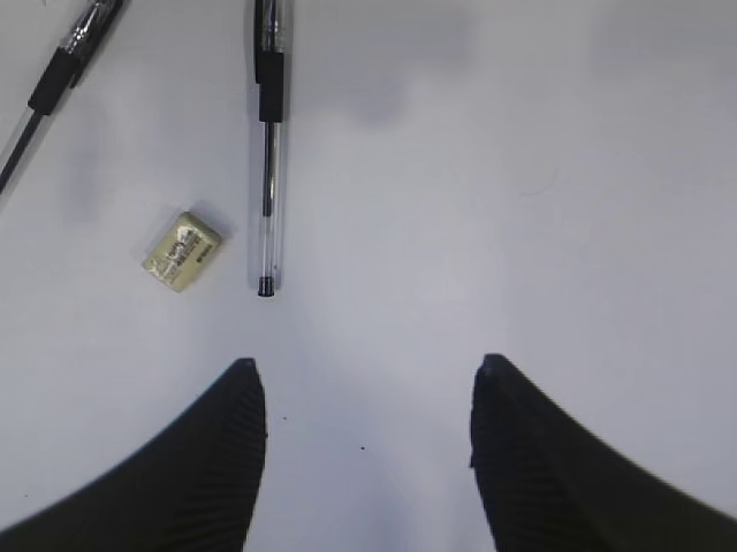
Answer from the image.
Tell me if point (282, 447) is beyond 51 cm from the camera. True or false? false
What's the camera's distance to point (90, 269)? 27.8 cm
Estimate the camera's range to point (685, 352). 28.2 cm
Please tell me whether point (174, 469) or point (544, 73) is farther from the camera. point (544, 73)
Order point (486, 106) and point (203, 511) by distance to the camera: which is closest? point (203, 511)
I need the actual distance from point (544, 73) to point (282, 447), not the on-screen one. 22.6 cm
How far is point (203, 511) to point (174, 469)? 0.8 cm
